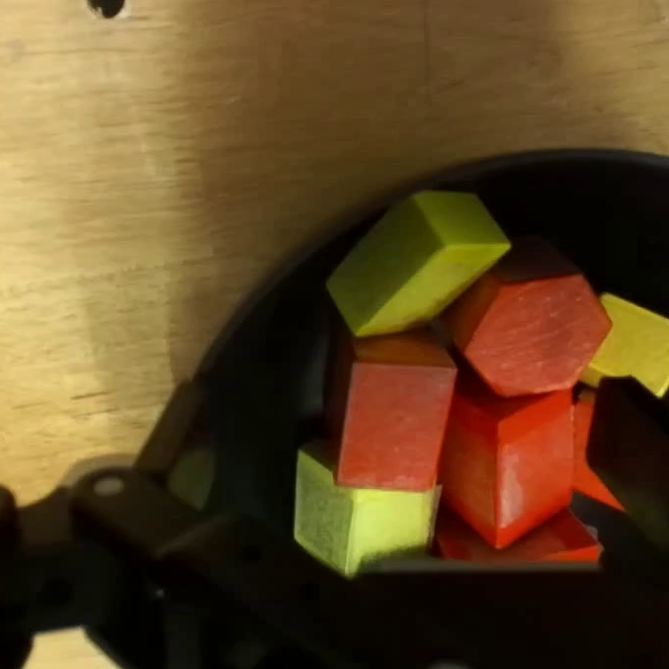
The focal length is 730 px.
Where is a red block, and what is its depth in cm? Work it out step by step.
Position in the image: (526, 320)
Endpoints: (481, 376), (581, 276)
Span in pixels = sqrt((581 - 481)^2 + (376 - 276)^2) = 141 px
Actual span ≈ 3.4 cm
Distance from the camera = focal length * actual span / span in pixels = 730 * 3.4 / 141 = 17.6 cm
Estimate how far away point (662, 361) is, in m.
0.19
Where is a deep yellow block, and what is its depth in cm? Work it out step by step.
Position in the image: (434, 243)
Endpoints: (346, 321), (480, 201)
Span in pixels = sqrt((480 - 346)^2 + (321 - 201)^2) = 180 px
Actual span ≈ 4.4 cm
Distance from the camera = focal length * actual span / span in pixels = 730 * 4.4 / 180 = 17.8 cm
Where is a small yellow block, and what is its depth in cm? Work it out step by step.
Position in the image: (359, 525)
Endpoints: (295, 493), (428, 545)
Span in pixels = sqrt((428 - 295)^2 + (545 - 493)^2) = 143 px
Actual span ≈ 4.1 cm
Distance from the camera = focal length * actual span / span in pixels = 730 * 4.1 / 143 = 20.9 cm
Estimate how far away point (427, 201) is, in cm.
16.9
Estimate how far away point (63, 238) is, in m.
0.20
